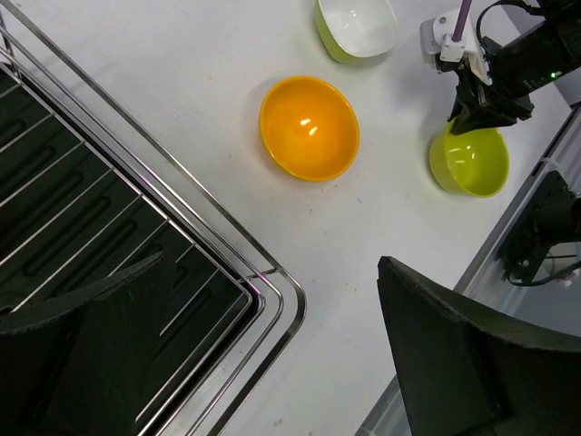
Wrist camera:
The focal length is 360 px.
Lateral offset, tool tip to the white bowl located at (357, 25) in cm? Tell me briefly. It's 9.1 centimetres to the right.
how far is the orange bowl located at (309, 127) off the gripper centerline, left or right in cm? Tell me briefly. Approximately 2.5 centimetres to the right.
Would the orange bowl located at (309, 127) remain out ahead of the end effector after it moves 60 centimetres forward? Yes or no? No.
